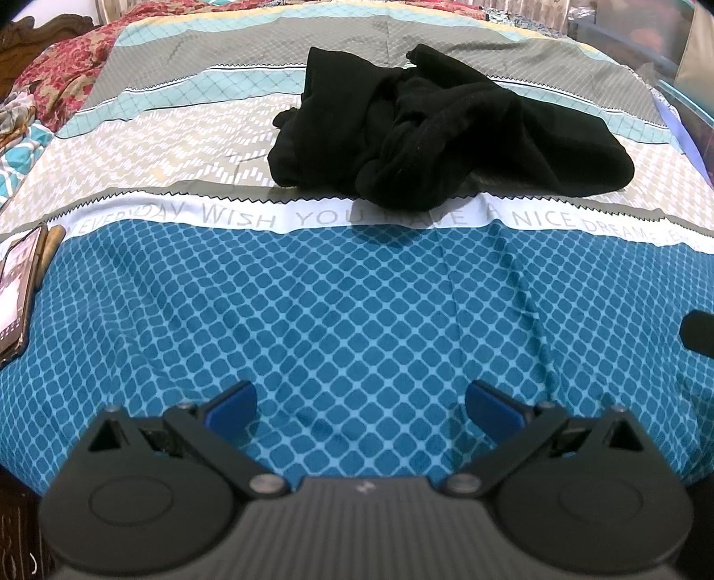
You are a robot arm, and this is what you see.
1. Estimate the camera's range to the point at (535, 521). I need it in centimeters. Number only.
4.5
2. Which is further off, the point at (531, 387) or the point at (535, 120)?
point at (535, 120)
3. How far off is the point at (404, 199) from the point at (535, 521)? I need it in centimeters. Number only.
21.8
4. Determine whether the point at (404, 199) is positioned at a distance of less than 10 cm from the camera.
No
